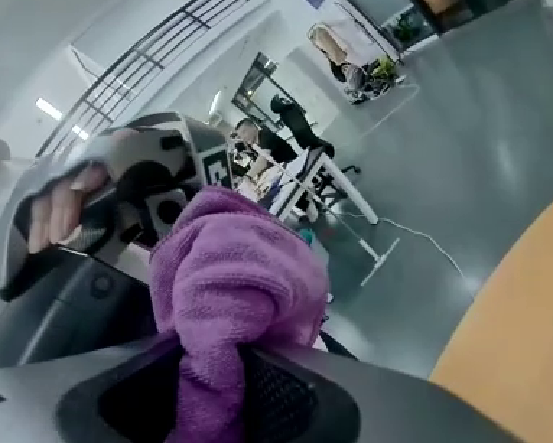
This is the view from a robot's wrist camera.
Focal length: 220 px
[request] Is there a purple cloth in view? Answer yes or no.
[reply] Yes
